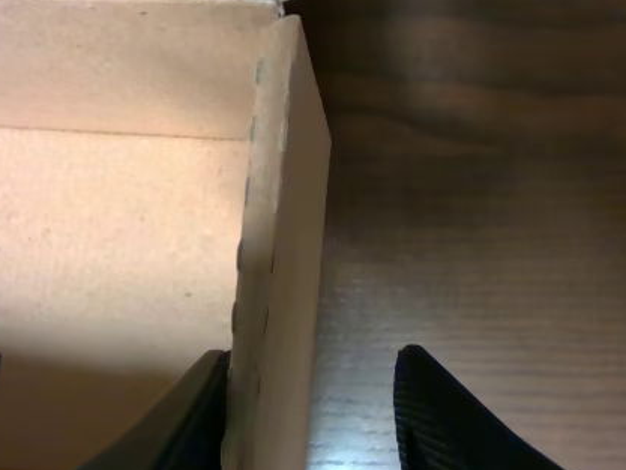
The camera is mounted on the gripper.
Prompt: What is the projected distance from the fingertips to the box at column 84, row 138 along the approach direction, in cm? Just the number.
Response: 11

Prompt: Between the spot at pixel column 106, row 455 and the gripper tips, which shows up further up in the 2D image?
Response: the gripper tips

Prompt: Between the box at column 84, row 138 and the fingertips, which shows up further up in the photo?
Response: the box at column 84, row 138

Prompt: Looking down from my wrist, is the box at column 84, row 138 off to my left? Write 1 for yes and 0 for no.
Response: 1

